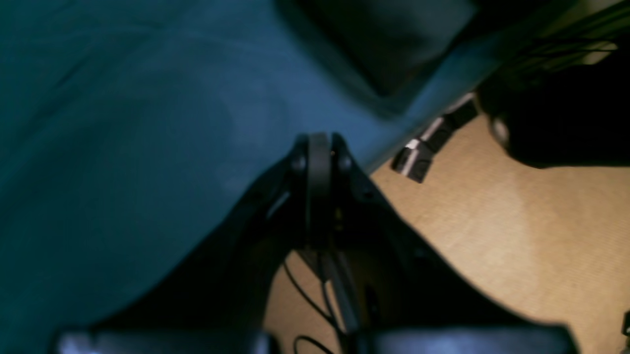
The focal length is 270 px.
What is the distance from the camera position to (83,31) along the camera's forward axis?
18.5cm

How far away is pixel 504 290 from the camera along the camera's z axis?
1.05m

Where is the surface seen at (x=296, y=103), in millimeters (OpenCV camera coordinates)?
(-18, -58, 203)

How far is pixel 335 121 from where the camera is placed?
0.21m

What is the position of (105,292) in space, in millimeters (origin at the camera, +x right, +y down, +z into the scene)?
(-163, 86, 201)

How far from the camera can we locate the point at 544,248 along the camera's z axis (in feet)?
3.44

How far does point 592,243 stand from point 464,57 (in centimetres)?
134.6

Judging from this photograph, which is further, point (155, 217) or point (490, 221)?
point (490, 221)

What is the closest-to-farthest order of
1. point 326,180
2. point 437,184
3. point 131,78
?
point 326,180, point 131,78, point 437,184

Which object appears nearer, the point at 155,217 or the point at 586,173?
the point at 155,217

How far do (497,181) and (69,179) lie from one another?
1.21m

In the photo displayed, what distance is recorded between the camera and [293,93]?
0.665ft

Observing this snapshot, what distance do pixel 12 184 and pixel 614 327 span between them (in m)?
1.79

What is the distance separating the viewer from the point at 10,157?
0.19 meters

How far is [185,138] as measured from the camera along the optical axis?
19.7 cm

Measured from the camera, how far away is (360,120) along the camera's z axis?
20.8 cm

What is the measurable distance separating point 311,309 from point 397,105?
94.7 centimetres

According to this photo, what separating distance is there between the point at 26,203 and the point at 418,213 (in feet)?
3.35

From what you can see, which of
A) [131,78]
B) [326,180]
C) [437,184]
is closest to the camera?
[326,180]

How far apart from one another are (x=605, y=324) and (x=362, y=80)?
158.6cm

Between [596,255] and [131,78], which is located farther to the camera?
[596,255]

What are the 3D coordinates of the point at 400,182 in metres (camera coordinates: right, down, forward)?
(0.305, 0.011, 1.014)

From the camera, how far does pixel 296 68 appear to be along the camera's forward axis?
0.663 feet
